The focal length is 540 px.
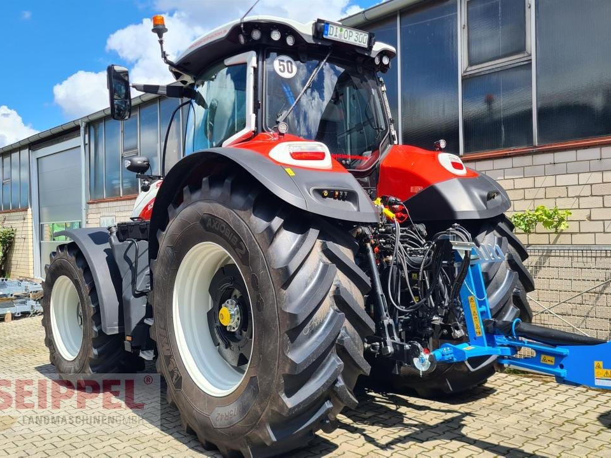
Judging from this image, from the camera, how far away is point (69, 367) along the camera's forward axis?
476cm

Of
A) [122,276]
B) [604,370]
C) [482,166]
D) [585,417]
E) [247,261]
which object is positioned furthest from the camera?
[482,166]

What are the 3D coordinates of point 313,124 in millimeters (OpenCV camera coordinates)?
(55, -688, 3586)

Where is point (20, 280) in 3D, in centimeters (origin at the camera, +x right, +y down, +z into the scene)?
(-494, 90, 973)

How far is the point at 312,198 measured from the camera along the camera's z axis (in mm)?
2630

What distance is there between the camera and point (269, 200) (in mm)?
2810

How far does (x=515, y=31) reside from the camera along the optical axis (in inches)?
243

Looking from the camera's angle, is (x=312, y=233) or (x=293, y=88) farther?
(x=293, y=88)

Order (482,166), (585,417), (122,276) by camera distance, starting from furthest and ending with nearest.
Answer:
(482,166)
(122,276)
(585,417)

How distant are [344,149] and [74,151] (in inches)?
542

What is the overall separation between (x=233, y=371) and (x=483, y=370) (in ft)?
5.49

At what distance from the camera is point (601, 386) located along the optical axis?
2.37 m

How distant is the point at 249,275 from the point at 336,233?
1.60 ft

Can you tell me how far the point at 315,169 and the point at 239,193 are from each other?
42cm

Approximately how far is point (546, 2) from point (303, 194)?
191 inches

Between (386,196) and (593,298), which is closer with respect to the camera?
(386,196)

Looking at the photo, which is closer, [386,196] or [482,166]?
[386,196]

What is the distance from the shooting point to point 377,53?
4017 mm

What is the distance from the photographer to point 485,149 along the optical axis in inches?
257

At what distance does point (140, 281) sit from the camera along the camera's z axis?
416 cm

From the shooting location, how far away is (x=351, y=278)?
8.79 ft

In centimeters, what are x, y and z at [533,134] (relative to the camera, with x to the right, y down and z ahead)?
(260, -108, 605)

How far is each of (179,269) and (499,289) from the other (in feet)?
6.45
